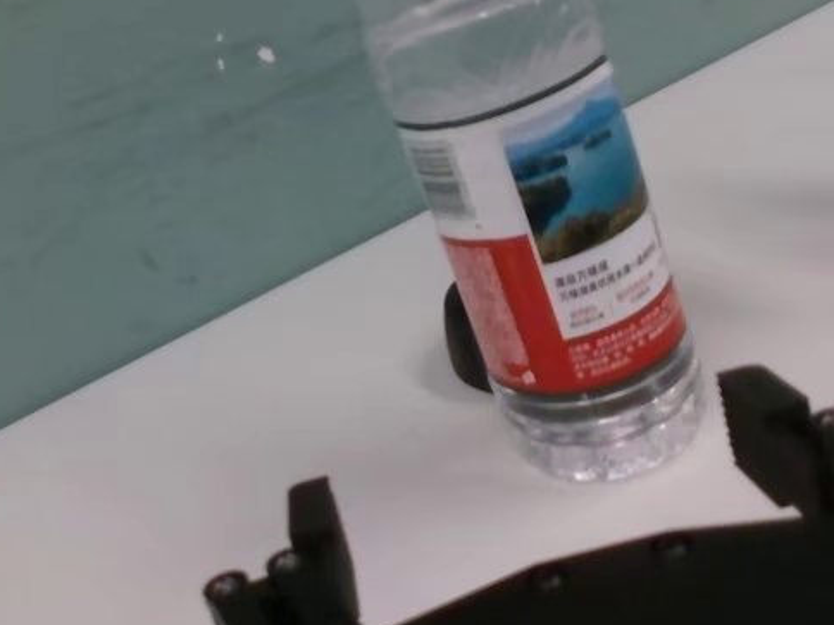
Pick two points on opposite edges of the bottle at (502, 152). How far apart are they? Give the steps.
Actual size ≈ 5.8 cm
Edge pixels: (421, 180), (622, 113)
Apparent size = √((622 - 421)² + (180 - 113)²) = 212 px
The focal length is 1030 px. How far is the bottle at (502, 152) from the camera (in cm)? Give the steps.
Depth = focal length × actual size / apparent size = 1030 × 5.8 / 212 = 28.2 cm
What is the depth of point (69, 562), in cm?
39.7
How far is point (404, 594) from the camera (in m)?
0.31
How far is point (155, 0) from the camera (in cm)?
53.7
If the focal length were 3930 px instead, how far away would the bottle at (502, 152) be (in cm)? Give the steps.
Depth = focal length × actual size / apparent size = 3930 × 5.8 / 212 = 107.5 cm
